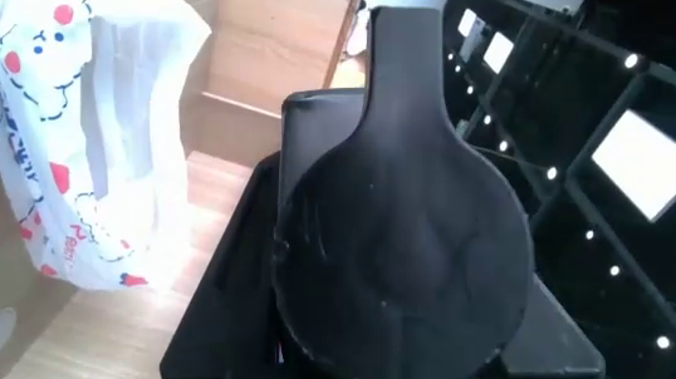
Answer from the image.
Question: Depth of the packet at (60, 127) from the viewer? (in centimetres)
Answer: 27.3 cm

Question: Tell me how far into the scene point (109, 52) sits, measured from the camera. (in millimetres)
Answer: 426 mm

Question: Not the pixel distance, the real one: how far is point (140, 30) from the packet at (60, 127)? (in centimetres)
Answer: 20.6 cm

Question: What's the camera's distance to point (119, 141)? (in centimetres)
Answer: 47.2 cm

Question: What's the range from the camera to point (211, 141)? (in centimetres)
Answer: 87.9 cm

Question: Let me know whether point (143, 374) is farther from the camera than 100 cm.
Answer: no

